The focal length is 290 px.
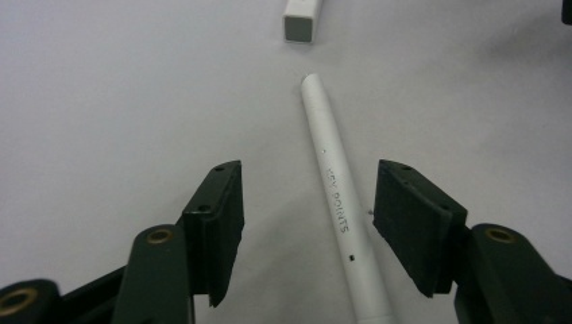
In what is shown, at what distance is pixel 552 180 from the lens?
5.28 inches

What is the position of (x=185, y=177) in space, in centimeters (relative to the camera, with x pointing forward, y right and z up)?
(14.1, -4.8, -0.7)

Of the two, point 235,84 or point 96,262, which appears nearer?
point 96,262

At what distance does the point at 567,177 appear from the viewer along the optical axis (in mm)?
135

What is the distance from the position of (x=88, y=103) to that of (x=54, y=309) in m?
0.15

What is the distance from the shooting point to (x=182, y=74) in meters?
0.18

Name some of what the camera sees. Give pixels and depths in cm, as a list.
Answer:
- white pen (337, 203): 12.1 cm

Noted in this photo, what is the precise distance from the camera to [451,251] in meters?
0.07

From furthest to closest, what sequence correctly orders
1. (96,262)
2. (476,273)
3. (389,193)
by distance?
1. (96,262)
2. (389,193)
3. (476,273)

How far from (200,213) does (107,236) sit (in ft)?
0.28

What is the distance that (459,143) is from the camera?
0.15 metres

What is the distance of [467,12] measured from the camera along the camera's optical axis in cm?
20.4

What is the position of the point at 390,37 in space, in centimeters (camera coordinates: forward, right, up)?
(19.3, 6.9, 8.3)

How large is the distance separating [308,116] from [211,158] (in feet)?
0.18

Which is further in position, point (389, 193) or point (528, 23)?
point (528, 23)

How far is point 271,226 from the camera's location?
127 millimetres

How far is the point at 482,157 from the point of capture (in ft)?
0.47

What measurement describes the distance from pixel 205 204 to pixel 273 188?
0.219ft
